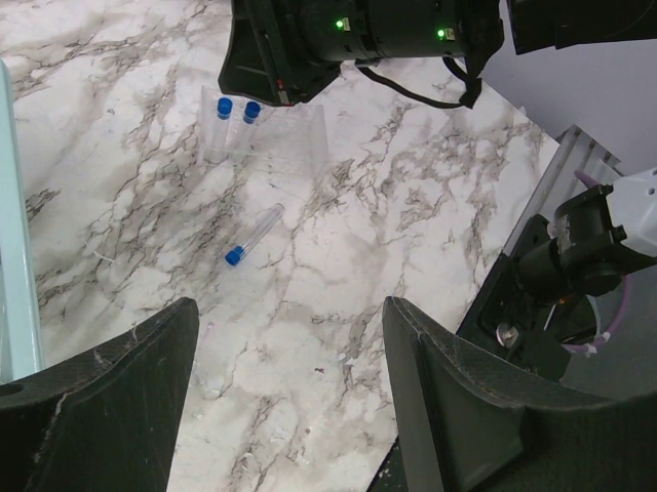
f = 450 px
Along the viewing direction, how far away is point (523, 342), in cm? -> 48.9 cm.
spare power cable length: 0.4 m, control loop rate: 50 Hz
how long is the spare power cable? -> 0.4 m
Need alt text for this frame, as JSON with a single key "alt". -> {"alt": "Wrist camera view of a marbled table with blue-capped clear tubes, a clear holder and dark robot arms"}
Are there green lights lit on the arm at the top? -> Yes, the arm at the top has green lights on.
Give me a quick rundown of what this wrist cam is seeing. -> A marbled tabletop seen from above, with dark gripper fingers at the bottom of the frame. Blue-capped clear tubes are on the table, some in a clear rack-like holder and one lying loose. Another dark robot arm with green lights reaches in at the top, and more robot hardware is off to the right.
